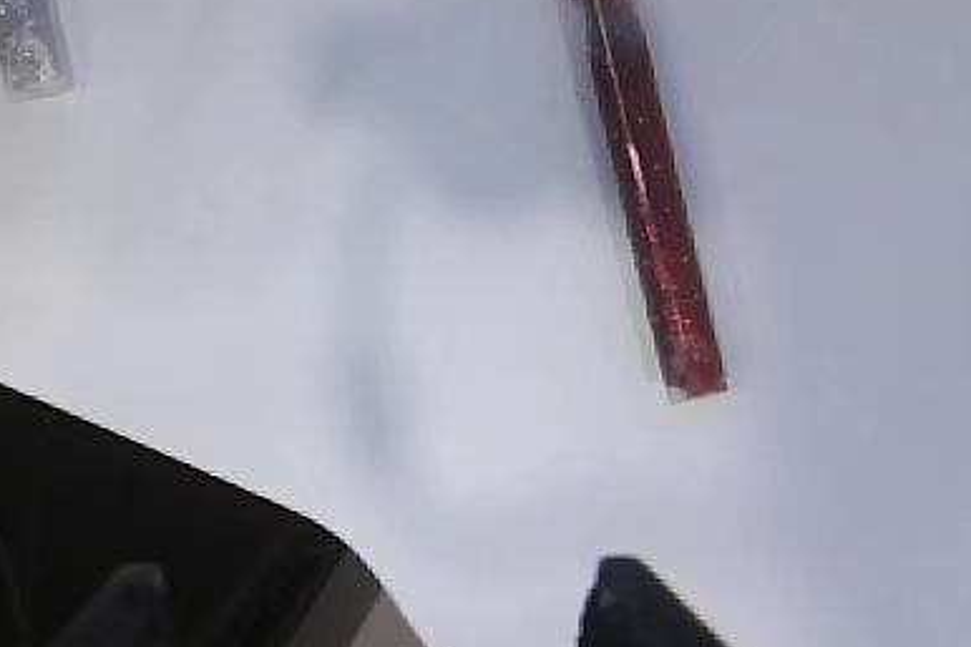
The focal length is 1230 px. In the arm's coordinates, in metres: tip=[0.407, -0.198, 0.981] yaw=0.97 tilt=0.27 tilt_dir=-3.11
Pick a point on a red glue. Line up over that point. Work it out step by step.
Red glue: at (640, 159)
Where the gripper would land: (476, 278)
Error right in the image ≈ 0.037 m
Error up in the image ≈ 0.030 m
Image right, in the arm's axes = (cos(yaw), sin(yaw)) = (cos(0.97), sin(0.97)) = (0.565, 0.825)
Image up, in the arm's axes = (-sin(yaw), cos(yaw)) = (-0.825, 0.565)
Move = error right * image right + error up * image up = 0.037 * (0.565, 0.825) + 0.030 * (-0.825, 0.565) = (-0.004, 0.047) m
Target = tip + move = (0.407, -0.198) + (-0.004, 0.047) = (0.403, -0.151) m
Length of the move = sqrt((-0.004)^2 + 0.047^2) = 0.047 m
Lined up to begin with (within 0.02 m)? 0.047 >= 0.02, so no
